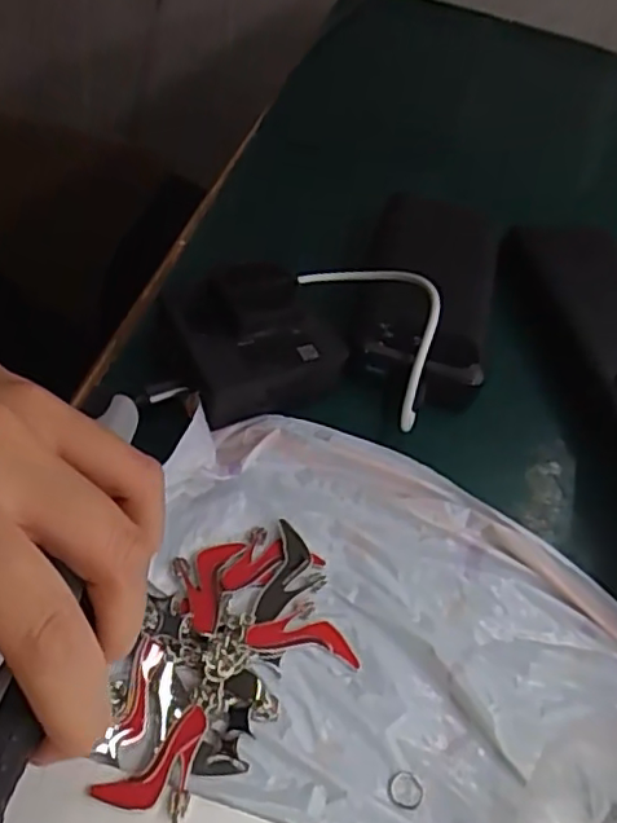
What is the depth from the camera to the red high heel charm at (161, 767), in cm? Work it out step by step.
Edges: (91, 797), (203, 709)
Physical size across the view ≈ 5.0 cm
Size in the image = √((203 - 91)² + (797 - 709)²) = 142 px
Focal length ≈ 730 px
Depth = focal length · physical size / size in the image = 730 · 5.0 / 142 = 25.7 cm
